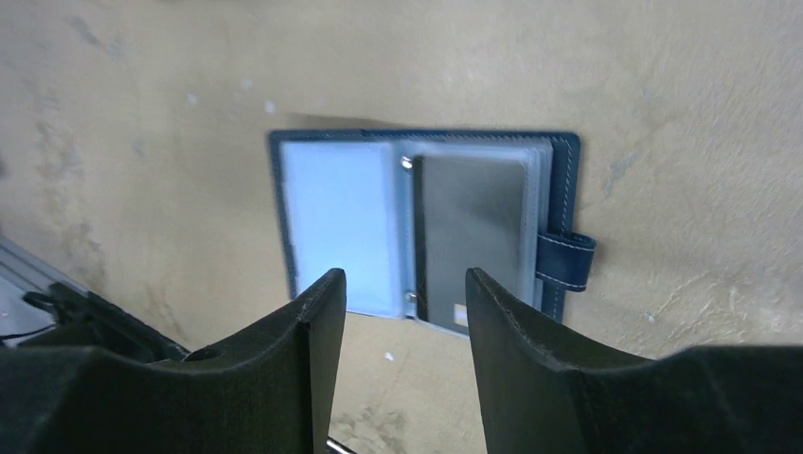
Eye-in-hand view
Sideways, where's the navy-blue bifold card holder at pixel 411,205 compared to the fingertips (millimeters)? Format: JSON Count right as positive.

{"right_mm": 3}

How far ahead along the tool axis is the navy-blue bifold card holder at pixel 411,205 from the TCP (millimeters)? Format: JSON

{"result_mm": 51}

